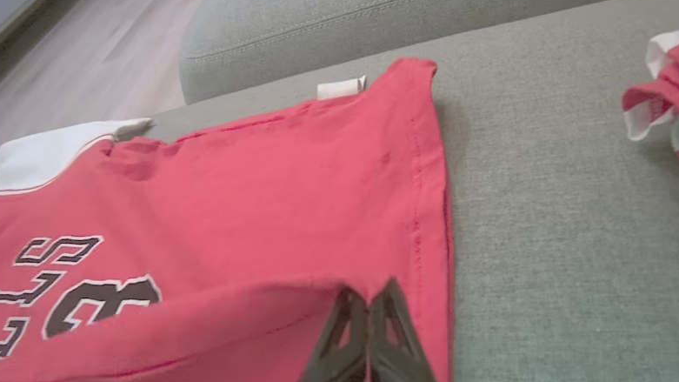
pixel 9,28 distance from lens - 89.0 inches
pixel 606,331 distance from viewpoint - 5.3 inches
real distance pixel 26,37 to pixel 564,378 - 123.4 inches
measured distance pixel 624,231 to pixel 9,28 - 111.5 inches
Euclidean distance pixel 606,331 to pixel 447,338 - 2.1 inches
